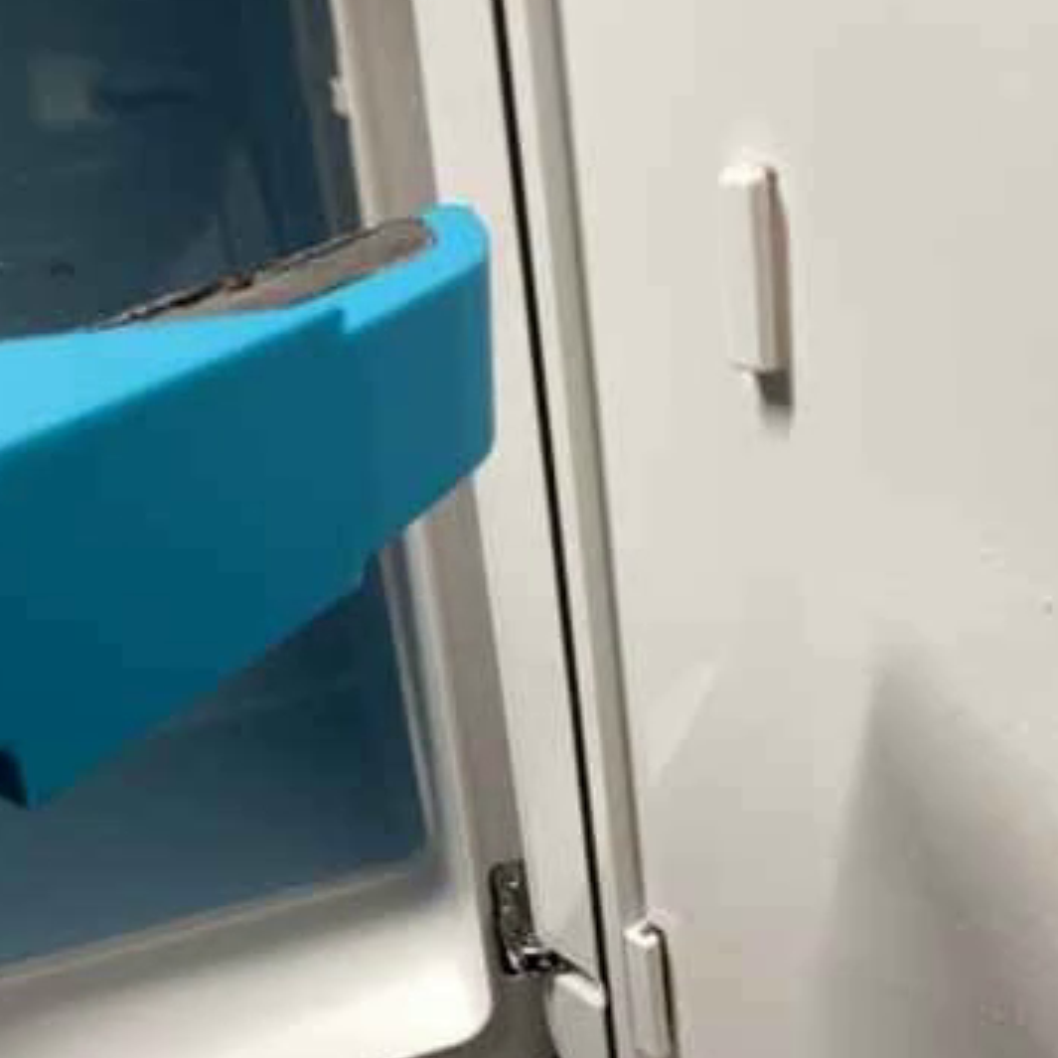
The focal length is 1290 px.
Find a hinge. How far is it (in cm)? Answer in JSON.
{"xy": [523, 952], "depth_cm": 33.1}
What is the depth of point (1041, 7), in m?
0.170
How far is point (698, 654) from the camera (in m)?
0.262
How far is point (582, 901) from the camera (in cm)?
31.3
